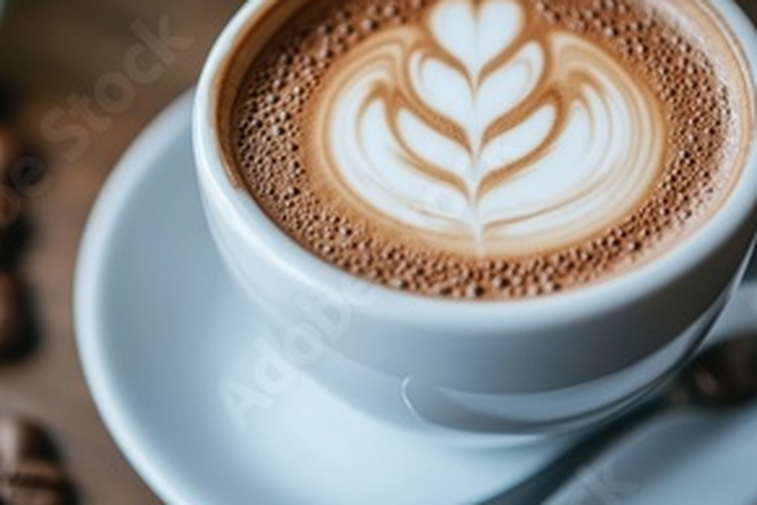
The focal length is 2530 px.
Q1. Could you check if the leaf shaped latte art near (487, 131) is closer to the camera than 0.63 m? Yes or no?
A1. Yes

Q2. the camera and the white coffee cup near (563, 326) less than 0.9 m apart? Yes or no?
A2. Yes

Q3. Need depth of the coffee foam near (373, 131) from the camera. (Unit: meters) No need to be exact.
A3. Estimated at 0.42 m.

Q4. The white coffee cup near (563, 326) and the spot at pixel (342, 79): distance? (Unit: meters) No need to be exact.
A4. That's roughly 0.07 m.

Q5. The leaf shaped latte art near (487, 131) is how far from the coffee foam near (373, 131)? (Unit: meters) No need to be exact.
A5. I get 0.02 m.

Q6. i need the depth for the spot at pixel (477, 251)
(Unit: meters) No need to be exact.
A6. Somewhere near 0.40 m.

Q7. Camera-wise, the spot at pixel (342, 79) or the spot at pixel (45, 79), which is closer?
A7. That's the spot at pixel (342, 79).

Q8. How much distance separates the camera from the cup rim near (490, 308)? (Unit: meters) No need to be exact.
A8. Somewhere near 0.39 m.

